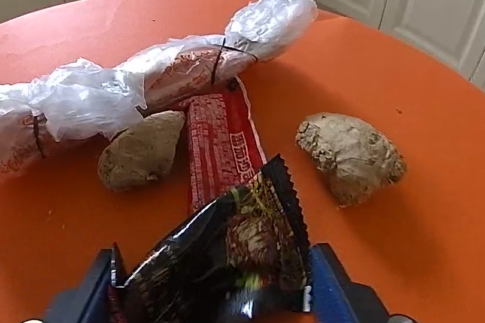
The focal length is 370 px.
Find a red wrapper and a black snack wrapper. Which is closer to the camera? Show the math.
Red wrapper: at (224, 146), depth: about 14.0 cm
Black snack wrapper: at (235, 262), depth: about 10.8 cm
Depths: 10.8 < 14.0
Closer: black snack wrapper
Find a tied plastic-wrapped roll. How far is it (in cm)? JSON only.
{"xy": [2, 127], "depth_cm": 11.7}
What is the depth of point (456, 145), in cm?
14.6
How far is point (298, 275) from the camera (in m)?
0.108
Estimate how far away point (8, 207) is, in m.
0.139
